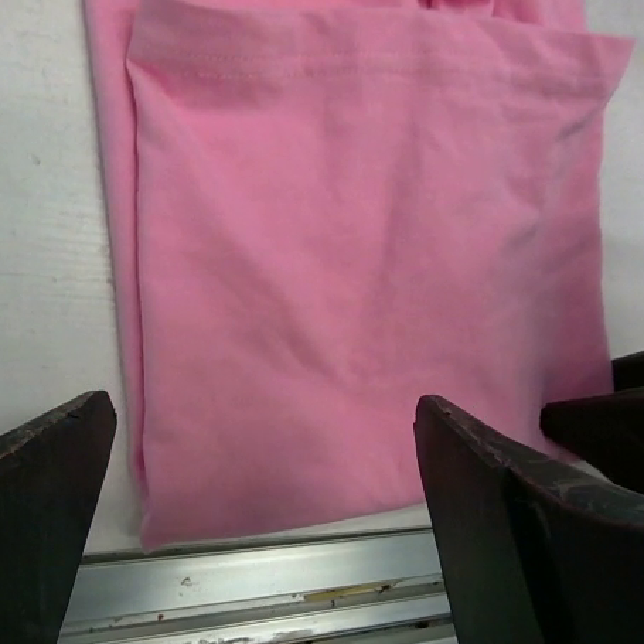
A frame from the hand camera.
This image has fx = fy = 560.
How far are you from the pink cloth at (353, 198)? Measure from the fingertips. Tell me briefly.
It's 10.1 cm.
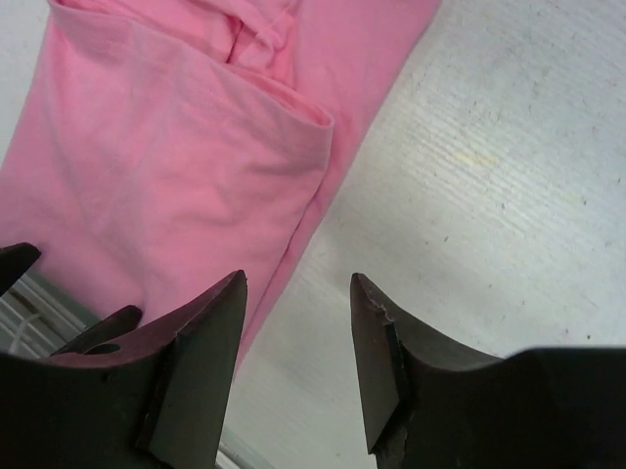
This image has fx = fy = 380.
How far are you from the pink cloth at (190, 132)? Measure from the fingertips. Tell me briefly.
It's 12.0 cm.
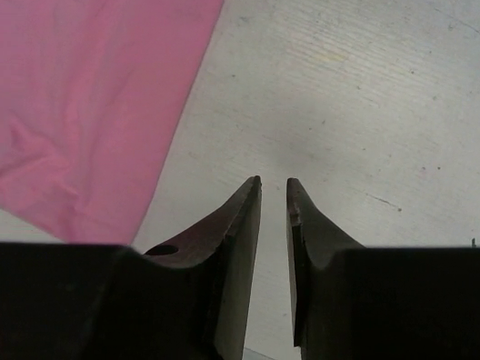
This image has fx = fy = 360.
How far are you from the pink cloth at (108, 8)? Measure from the fingertips. Tell me briefly.
It's 18.3 cm.
